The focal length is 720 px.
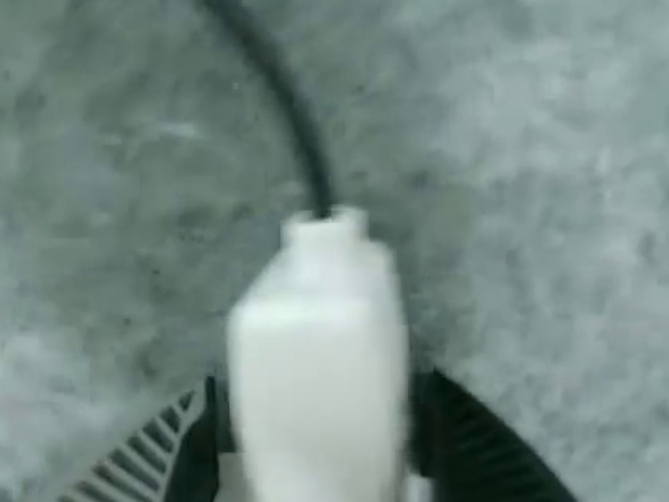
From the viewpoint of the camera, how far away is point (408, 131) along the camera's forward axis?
110 mm

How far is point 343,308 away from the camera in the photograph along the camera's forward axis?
9.9 centimetres

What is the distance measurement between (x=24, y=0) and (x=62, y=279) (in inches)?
1.66

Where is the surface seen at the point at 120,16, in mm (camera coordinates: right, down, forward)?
(-31, -34, 103)

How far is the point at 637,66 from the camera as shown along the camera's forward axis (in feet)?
0.36

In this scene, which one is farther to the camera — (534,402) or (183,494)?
(534,402)

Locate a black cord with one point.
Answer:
[263,67]

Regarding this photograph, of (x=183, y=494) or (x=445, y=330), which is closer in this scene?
(x=183, y=494)

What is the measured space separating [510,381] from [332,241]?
4.4cm

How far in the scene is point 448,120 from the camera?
0.360 ft

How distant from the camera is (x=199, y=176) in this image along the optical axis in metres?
0.11

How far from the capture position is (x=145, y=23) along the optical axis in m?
0.10

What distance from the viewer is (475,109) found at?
11.0 centimetres

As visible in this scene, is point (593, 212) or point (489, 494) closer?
point (489, 494)

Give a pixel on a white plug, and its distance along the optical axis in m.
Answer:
(316, 368), 0.101 m

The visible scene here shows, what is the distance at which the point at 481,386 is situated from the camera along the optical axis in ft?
0.41

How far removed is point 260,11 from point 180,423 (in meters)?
0.06

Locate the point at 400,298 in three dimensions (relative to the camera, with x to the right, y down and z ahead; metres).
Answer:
(0.011, 0.008, 0.117)

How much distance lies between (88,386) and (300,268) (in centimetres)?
4.6
